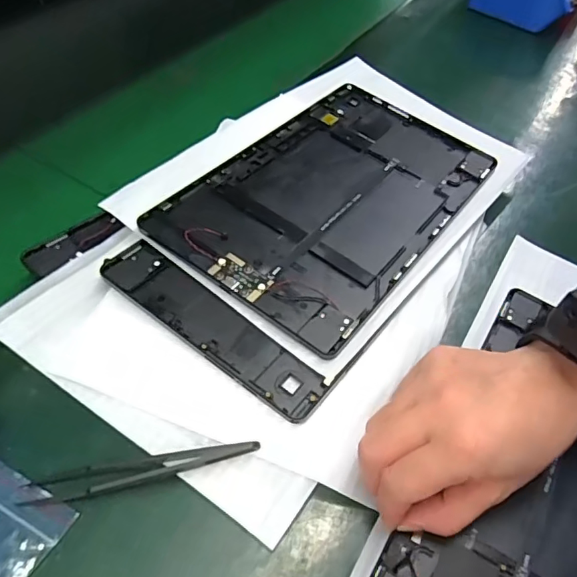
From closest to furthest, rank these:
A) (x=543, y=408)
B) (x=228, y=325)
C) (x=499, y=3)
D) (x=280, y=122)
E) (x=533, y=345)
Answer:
(x=543, y=408), (x=533, y=345), (x=228, y=325), (x=280, y=122), (x=499, y=3)

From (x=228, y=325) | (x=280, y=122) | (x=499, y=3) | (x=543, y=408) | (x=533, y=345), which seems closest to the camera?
(x=543, y=408)

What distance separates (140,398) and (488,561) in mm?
203

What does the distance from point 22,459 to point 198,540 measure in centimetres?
10.2

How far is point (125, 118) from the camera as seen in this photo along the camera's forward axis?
48.8 cm

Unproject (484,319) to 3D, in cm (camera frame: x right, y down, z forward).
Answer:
(14.2, 2.2, 34.1)

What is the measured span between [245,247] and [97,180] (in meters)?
0.161

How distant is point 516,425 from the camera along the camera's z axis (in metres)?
0.220

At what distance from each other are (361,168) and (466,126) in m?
0.123

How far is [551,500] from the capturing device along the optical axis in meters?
0.263

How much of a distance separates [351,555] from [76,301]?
0.712ft

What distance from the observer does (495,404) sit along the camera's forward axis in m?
0.226

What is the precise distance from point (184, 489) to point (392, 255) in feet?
0.628

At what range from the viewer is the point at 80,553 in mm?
257

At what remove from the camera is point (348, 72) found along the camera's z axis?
47.1cm

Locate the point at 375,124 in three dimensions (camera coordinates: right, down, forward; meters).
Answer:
(0.080, -0.147, 0.437)

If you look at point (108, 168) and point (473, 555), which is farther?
point (108, 168)

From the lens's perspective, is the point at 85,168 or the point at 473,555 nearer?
the point at 473,555

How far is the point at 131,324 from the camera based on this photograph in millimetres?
315

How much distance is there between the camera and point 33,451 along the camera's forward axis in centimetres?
28.7

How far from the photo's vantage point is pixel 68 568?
0.832 feet

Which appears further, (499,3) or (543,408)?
(499,3)

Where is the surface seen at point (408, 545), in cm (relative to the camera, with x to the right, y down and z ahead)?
(6.3, 13.2, 25.2)
